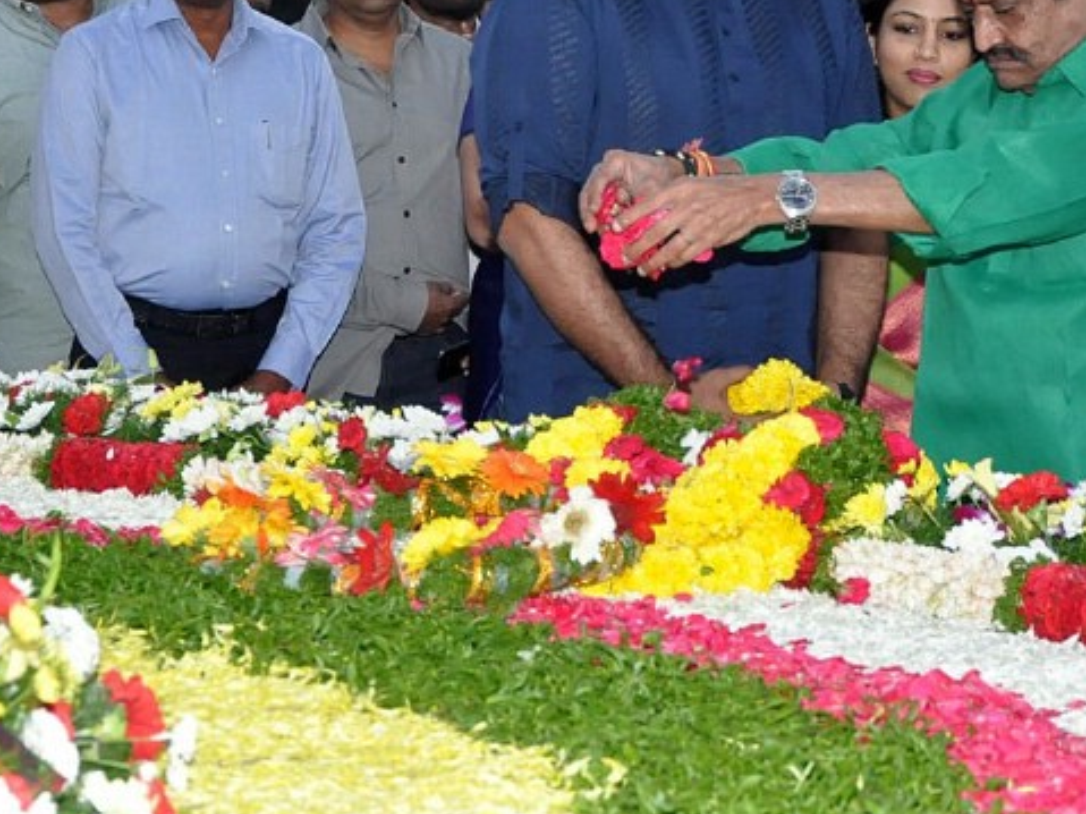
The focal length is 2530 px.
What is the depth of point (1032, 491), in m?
5.020
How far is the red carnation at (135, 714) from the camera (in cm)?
339.6
